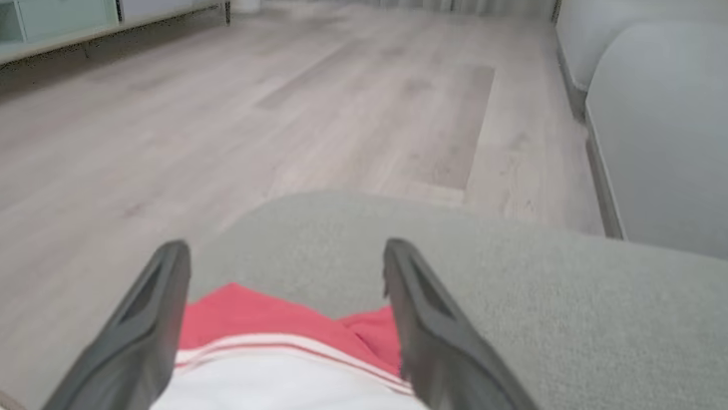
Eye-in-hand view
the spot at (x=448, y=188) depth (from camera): 4.0 ft
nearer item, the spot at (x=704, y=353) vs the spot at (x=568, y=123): the spot at (x=704, y=353)
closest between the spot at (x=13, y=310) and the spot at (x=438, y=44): the spot at (x=13, y=310)
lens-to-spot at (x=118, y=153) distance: 4.0 ft
